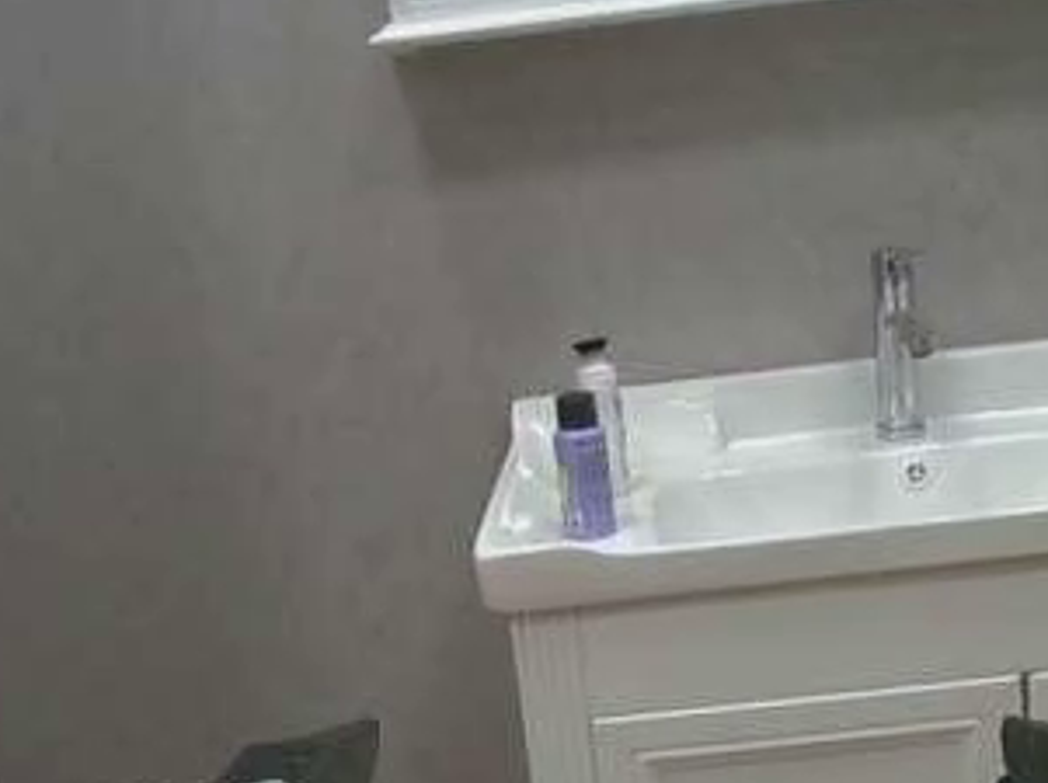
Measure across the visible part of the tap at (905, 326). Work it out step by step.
Real size ≈ 18.8 cm
Opposite edges: (905, 252), (905, 440)
Apparent size = 440 − 252 = 188 px
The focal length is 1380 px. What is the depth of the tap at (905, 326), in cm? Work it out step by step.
Depth = focal length × real size / apparent size = 1380 × 18.8 / 188 = 138.0 cm
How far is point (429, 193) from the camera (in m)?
1.393
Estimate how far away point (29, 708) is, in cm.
151.2
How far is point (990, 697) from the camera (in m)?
1.028
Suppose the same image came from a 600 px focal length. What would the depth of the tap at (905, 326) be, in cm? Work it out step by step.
Depth = focal length × real size / apparent size = 600 × 18.8 / 188 = 60.0 cm
